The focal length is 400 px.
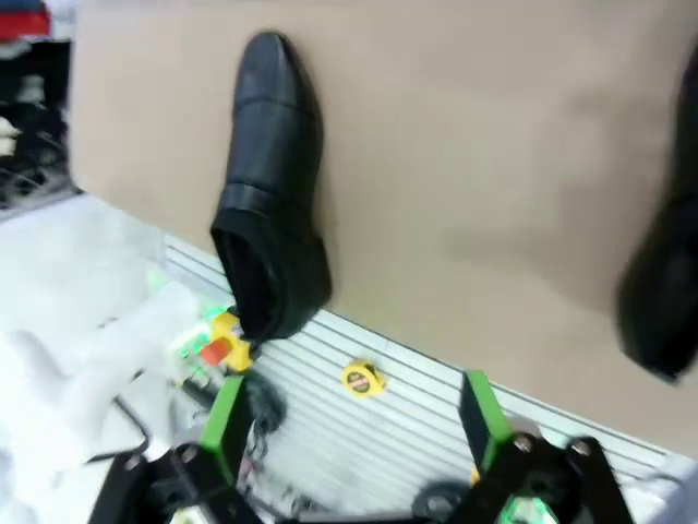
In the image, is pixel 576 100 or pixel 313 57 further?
pixel 313 57

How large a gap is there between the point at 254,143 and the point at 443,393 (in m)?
0.428

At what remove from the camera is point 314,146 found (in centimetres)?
32.6

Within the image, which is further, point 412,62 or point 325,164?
point 325,164

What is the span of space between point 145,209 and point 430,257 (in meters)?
0.397

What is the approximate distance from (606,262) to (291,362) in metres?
0.534

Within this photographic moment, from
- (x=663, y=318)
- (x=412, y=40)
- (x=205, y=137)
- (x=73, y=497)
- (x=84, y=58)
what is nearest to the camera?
(x=663, y=318)

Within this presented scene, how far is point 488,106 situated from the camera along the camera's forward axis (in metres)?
0.265

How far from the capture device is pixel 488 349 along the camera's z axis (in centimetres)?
33.7

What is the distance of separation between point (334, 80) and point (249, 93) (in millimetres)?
73

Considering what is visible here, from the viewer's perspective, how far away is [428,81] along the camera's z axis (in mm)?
278

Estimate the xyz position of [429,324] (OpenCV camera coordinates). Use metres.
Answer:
(0.074, 0.052, 0.356)

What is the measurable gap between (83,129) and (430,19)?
565 mm

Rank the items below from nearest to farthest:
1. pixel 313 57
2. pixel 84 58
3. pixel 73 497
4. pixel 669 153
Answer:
pixel 669 153
pixel 313 57
pixel 84 58
pixel 73 497

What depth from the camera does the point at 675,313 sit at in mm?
171

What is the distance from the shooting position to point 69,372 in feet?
1.637

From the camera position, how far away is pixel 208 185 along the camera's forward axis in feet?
1.389

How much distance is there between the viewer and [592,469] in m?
0.079

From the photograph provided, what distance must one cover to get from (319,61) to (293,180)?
109 mm

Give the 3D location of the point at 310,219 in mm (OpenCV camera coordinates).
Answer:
(-34, -43, 353)

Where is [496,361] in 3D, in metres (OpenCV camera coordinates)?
(0.134, 0.085, 0.337)

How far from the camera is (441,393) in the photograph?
54.7cm

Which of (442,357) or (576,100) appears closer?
(576,100)
